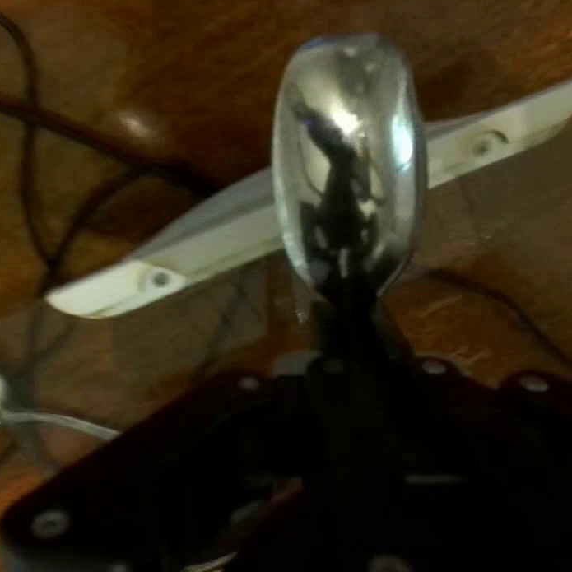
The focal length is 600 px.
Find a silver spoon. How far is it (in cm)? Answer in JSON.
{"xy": [346, 138], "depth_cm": 13.7}
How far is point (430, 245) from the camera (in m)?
0.261
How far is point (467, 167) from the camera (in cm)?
20.9
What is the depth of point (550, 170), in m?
0.254
